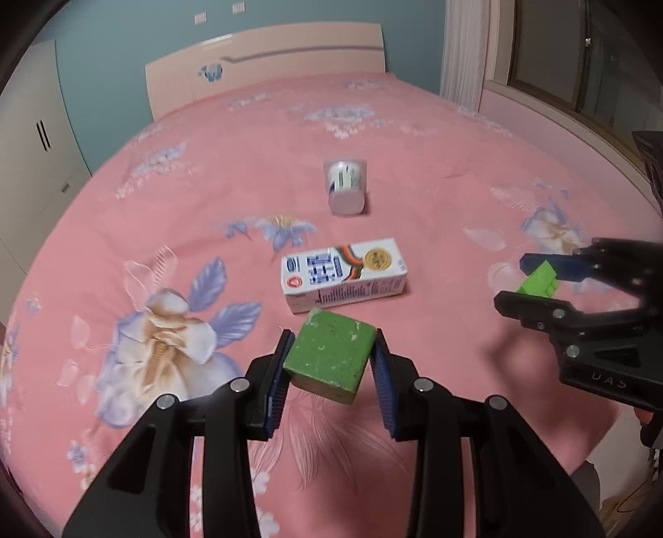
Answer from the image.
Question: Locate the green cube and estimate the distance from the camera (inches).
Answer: (330, 354), 3.6 inches

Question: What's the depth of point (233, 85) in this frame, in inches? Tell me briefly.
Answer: Approximately 51.5 inches.

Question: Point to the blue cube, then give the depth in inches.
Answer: This photo doesn't show any blue cube.

